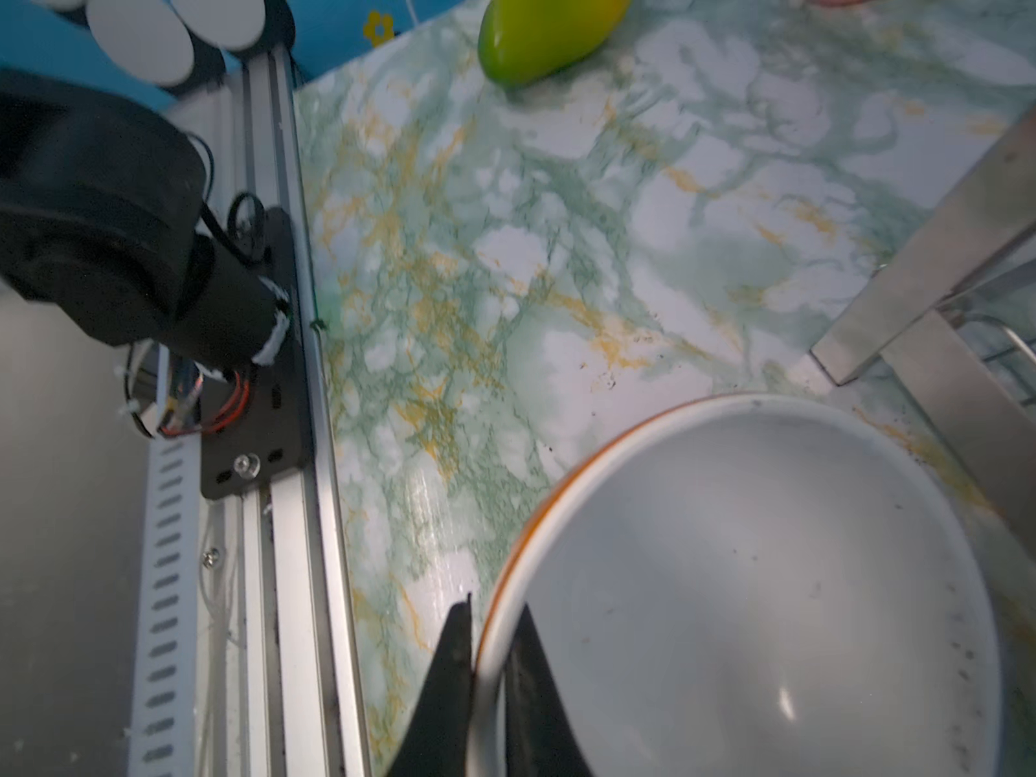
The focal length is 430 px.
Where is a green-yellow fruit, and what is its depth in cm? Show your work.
Pixel: (535, 36)
Edges: (478, 43), (601, 43)
Size in the image = 601 − 478 = 123 px
Physical size ≈ 8.5 cm
Depth = focal length × physical size / size in the image = 430 × 8.5 / 123 = 29.7 cm
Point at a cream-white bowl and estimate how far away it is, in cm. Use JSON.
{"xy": [747, 578], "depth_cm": 11.4}
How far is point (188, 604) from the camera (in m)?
0.237
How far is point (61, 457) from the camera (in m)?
0.300
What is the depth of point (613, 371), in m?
0.228
